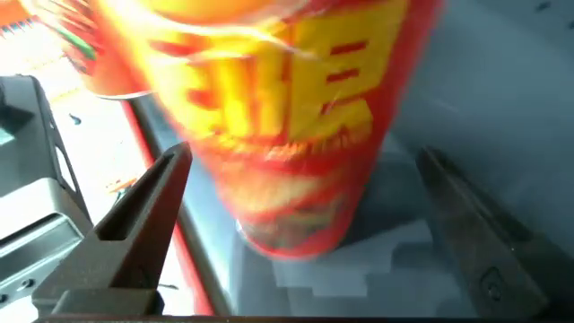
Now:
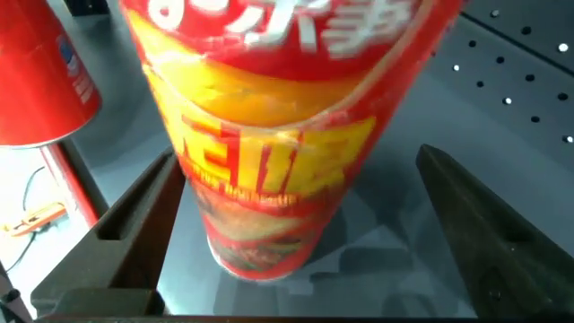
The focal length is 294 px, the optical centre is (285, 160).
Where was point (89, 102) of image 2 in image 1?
hidden
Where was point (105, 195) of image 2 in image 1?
hidden
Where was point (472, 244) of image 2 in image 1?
on the gripper
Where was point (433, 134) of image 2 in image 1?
[556, 110]
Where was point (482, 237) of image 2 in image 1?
on the gripper
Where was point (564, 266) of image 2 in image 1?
on the gripper
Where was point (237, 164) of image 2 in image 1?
moved
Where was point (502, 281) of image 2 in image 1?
on the gripper
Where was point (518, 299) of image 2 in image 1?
on the gripper
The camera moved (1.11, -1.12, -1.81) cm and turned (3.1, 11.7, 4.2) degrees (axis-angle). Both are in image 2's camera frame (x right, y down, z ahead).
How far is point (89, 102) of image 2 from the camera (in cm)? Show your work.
Match in image 1: hidden, so can't triangulate
Estimated depth ≈ 17.3 cm
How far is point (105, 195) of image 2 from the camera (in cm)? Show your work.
Match in image 1: hidden, so can't triangulate
Estimated depth ≈ 19.9 cm
